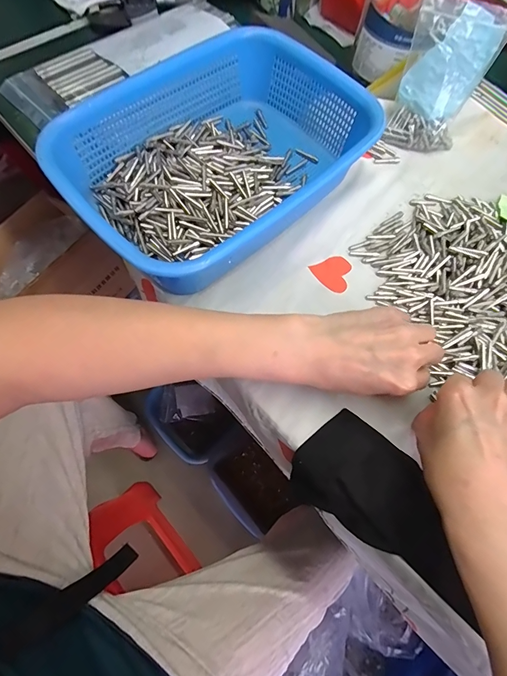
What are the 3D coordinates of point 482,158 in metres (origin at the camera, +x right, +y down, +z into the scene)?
(0.269, -0.210, 0.426)

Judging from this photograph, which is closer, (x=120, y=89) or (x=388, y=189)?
(x=120, y=89)

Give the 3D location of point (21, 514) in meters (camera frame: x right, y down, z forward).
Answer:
(-0.284, 0.216, 0.444)

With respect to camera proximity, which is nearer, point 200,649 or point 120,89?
point 120,89

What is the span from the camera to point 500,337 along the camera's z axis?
33.4cm

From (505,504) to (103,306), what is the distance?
0.877 ft

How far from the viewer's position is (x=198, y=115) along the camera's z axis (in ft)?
1.356

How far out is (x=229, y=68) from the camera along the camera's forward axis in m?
0.392

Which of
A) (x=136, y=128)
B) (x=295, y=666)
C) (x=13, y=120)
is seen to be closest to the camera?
(x=136, y=128)

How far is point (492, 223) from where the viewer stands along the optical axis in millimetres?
365

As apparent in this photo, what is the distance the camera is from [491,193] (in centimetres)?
41.1

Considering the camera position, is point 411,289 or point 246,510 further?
point 246,510

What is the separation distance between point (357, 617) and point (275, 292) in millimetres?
752

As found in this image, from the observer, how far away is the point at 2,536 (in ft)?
1.358

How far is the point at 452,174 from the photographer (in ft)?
1.364

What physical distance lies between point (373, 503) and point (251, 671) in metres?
0.311

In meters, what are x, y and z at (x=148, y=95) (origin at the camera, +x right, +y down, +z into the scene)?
(-0.104, -0.241, 0.360)

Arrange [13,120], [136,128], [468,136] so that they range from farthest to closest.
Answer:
1. [13,120]
2. [468,136]
3. [136,128]

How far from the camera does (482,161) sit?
0.425m

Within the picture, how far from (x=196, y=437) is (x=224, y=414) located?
99mm

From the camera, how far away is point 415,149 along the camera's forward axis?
0.422m

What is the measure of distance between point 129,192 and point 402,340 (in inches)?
11.64

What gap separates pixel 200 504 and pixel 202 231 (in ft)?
2.631
